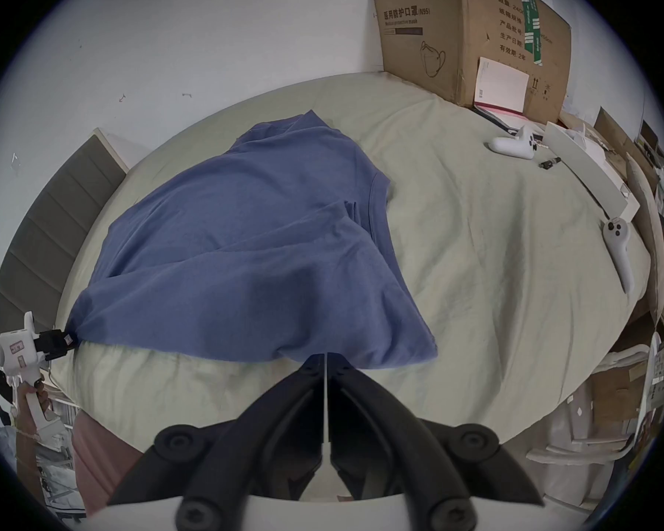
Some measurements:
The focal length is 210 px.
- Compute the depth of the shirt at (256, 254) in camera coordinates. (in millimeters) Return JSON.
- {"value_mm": 194}
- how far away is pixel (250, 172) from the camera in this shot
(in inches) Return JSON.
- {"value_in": 10.9}
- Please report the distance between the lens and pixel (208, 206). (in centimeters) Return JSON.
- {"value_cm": 26.3}
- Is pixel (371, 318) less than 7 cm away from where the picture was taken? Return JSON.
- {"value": false}
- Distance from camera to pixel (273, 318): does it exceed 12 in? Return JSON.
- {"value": false}
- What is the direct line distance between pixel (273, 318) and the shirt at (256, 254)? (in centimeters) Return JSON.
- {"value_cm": 6.8}
